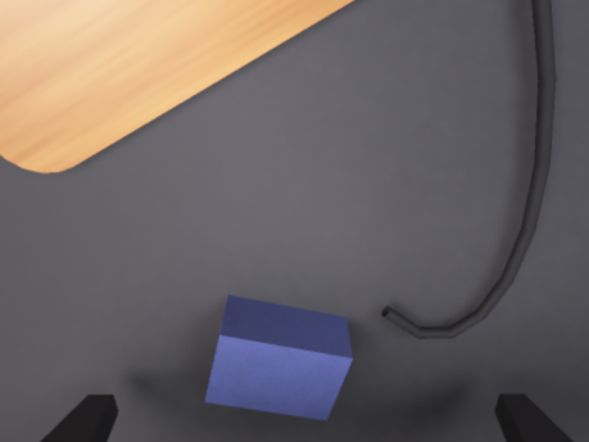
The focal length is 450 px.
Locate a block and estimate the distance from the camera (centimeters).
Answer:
(279, 359), 11.2 centimeters

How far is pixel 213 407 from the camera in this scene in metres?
0.144

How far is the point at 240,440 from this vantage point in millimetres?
151

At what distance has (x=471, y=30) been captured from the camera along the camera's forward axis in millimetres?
92

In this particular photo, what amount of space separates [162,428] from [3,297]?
6.4 cm

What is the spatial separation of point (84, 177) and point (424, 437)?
134mm

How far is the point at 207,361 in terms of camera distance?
0.441 ft

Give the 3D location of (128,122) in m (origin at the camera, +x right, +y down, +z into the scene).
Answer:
(-0.036, -0.021, 0.099)

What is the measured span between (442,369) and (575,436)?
0.062 metres

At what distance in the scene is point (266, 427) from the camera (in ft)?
0.487

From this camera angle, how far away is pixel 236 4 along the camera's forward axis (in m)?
0.088

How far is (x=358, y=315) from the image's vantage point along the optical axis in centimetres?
12.7

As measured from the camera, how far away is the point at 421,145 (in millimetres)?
103

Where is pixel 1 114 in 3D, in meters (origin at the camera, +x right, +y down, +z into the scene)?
(-0.062, -0.022, 0.098)
